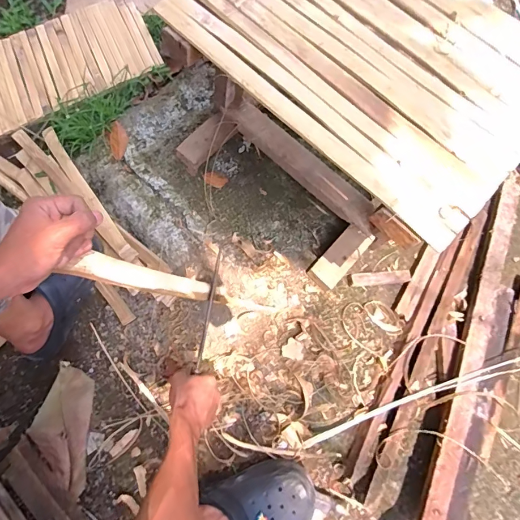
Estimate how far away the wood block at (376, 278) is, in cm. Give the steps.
Edge pixels: (350, 281), (411, 277)
Physical size ~ 12.7 cm
Apparent size = sqrt((411 - 350)**2 + (281 - 277)**2) = 61 px
Focal length ~ 370 px
Distance = focal length * physical size / apparent size = 370 * 12.7 / 61 = 77.0 cm
